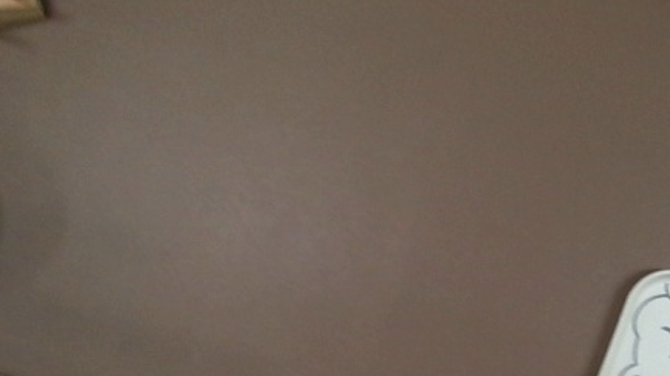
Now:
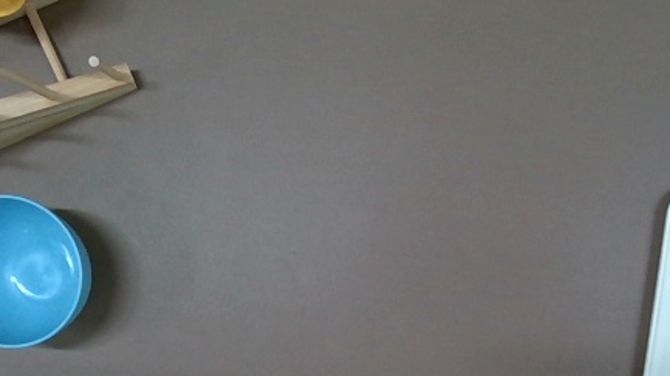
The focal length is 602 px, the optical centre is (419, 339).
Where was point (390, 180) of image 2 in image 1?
[306, 185]
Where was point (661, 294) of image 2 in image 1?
out of view
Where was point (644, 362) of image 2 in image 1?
out of view
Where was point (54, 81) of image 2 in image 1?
out of view
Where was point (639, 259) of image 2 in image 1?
[583, 346]
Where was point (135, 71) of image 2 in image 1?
out of view
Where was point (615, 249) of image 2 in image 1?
[555, 328]
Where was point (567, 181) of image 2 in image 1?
[515, 233]
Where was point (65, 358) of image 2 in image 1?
out of view
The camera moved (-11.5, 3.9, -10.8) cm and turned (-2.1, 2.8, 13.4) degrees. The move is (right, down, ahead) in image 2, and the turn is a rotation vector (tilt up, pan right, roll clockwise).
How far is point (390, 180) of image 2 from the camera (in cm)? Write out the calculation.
In image 1: (306, 185)
Lens distortion: small
Corrected for the turn = (306, 185) rotated by (2.1, -2.8, -13.4) degrees = (238, 194)
Disparity in x = 238 - 390 = -152 px
Pixels from centre = 238 - 419 = -181 px
Depth = (focal length * move right - pixels from centre * move ahead) / disparity = (602 * (-11.5) - (-181) * (-10.8)) / (-152) = (-6923 - 1954.8) / (-152) = -8877.8 / (-152) = 58.4 cm
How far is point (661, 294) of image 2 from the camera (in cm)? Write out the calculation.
In image 1: out of view, so can't triangulate
Estimated depth ~ 59.3 cm
